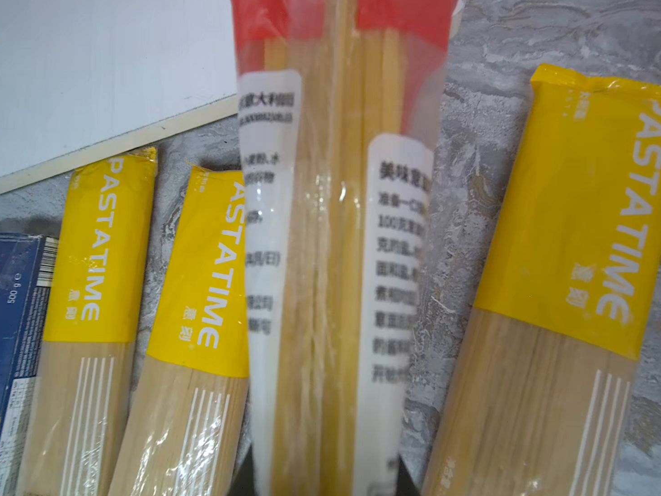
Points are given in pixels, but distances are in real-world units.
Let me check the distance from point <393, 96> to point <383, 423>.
around 0.064 metres
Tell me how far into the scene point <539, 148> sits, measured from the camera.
around 0.204 metres
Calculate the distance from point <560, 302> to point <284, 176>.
around 0.184 metres
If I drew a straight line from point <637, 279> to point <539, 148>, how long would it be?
around 0.088 metres
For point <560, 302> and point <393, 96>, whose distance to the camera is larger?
point <560, 302>
